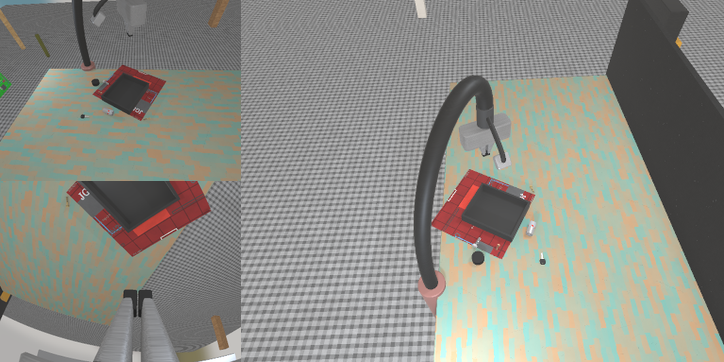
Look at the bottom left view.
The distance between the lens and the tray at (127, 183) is 312 mm.
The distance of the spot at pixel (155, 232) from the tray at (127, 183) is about 172 mm.
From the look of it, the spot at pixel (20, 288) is 711 mm from the camera.
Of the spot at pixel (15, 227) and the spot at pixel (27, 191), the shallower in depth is the spot at pixel (27, 191).
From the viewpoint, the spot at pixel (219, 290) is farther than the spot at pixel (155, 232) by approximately 1354 mm.
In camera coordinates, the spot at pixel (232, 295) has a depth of 1851 mm.
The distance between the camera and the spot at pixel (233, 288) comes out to 1735 mm.
